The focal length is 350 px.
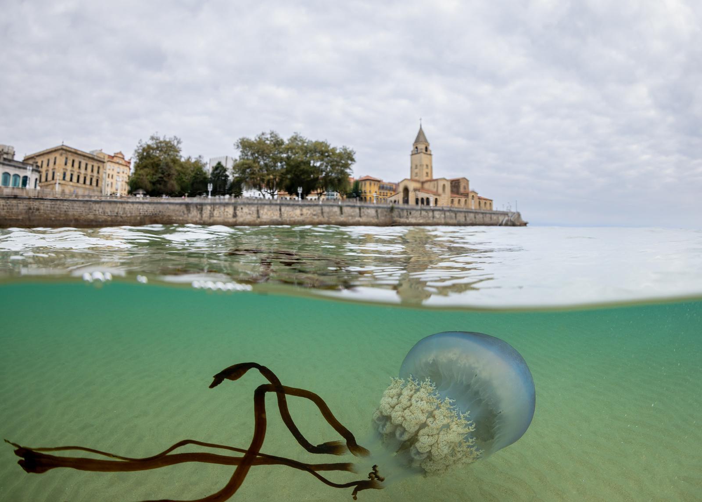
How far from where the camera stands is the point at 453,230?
113ft

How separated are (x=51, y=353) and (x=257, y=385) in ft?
21.4

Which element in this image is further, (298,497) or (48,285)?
(48,285)

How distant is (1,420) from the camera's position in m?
5.47

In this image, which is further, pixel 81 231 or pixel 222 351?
pixel 81 231

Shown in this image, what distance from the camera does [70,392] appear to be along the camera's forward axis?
20.8 feet

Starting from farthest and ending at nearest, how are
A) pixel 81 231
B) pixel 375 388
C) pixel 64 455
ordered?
pixel 81 231 > pixel 375 388 > pixel 64 455

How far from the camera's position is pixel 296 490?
3.88 m

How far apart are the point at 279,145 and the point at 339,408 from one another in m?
46.3

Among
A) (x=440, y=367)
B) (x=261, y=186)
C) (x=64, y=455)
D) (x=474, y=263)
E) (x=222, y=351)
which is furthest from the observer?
(x=261, y=186)

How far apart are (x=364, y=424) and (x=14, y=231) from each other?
1011 inches

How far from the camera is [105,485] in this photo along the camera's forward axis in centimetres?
400

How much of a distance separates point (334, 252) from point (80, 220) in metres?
31.2

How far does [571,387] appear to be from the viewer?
6.60 metres

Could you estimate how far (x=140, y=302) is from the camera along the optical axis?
1306 centimetres

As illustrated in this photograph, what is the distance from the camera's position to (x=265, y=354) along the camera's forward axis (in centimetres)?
977

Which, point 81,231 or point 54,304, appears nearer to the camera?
point 54,304

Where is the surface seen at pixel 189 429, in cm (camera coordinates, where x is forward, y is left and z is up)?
(506, 237, -261)

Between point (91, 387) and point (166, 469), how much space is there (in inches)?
138

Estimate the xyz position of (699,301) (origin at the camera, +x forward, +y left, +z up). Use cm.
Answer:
(834, -841, -122)

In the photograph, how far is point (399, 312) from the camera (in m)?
9.21

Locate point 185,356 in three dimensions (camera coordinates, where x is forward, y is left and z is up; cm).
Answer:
(949, 455, -291)

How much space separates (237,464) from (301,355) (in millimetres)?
6909
